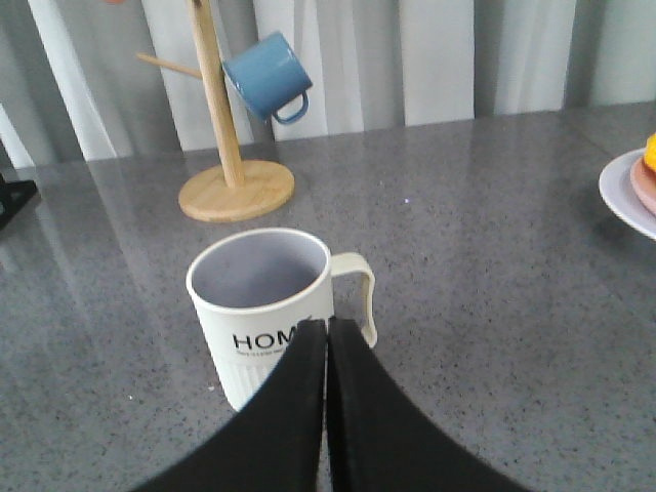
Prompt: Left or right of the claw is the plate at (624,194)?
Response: right

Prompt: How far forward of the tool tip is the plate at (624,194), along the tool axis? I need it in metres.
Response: 0.311m

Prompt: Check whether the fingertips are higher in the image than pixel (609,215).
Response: no

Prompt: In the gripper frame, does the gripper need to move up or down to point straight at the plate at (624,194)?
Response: down

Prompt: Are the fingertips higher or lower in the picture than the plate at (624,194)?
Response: lower

